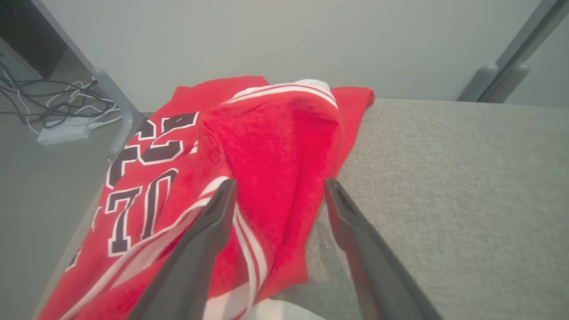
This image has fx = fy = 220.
the surface at (330,106) depth (from camera)	14.1 cm
estimated depth of the surface at (201,236)	7.2 cm
the surface at (482,160) camera range	19.4 cm
farther one between the surface at (223,202) and the surface at (480,65)	The surface at (480,65)
line length the surface at (482,160) to the surface at (201,236)	24.2 cm
